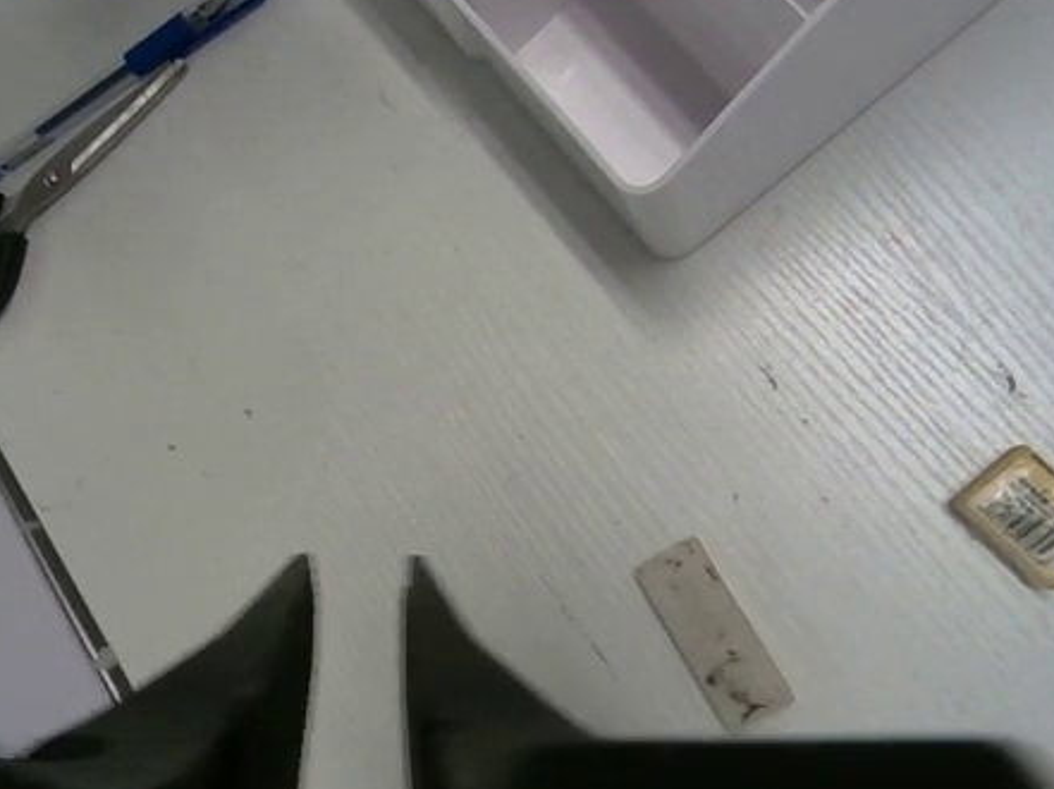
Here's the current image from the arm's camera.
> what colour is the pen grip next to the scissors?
dark blue
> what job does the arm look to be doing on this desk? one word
Tidying
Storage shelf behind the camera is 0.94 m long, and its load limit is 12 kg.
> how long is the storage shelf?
The storage shelf is 0.94 m long.
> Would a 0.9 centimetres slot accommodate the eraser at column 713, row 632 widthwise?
no
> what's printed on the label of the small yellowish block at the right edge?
It has a black-and-white barcode printed on it.
